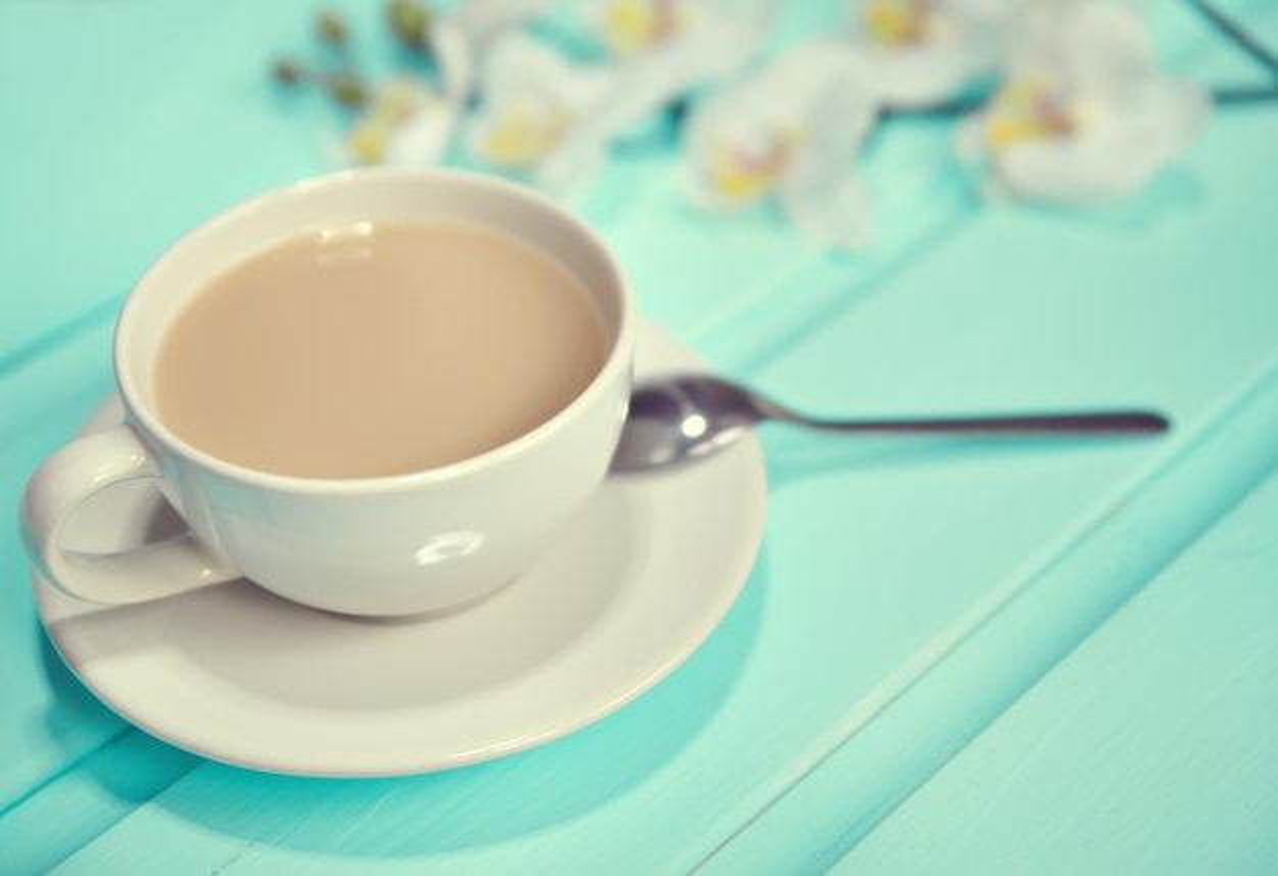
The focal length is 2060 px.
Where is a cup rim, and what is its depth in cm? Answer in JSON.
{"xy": [390, 480], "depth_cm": 37.7}
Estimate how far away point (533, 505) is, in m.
0.397
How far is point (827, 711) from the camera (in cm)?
43.1
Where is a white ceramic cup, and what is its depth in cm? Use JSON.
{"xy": [370, 513], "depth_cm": 38.0}
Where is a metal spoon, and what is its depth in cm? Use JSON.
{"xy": [735, 411], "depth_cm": 46.4}
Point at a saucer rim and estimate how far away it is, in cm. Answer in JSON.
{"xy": [493, 750], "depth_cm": 38.4}
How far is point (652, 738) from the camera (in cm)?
42.2
